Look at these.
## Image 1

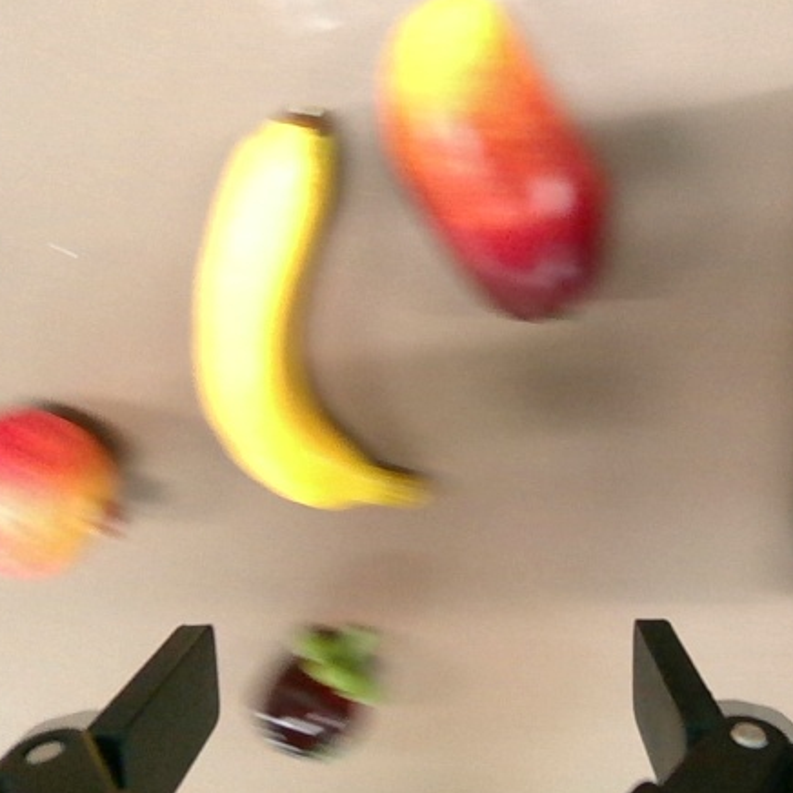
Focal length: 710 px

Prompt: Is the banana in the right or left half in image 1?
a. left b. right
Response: a

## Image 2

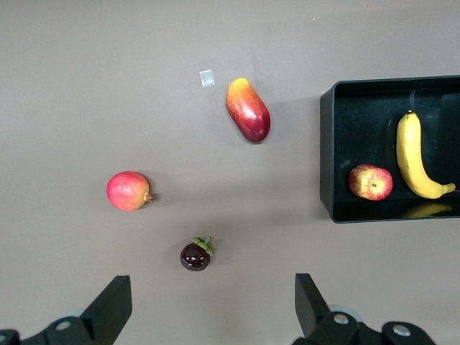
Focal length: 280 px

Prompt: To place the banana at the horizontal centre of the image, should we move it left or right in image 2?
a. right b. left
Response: b

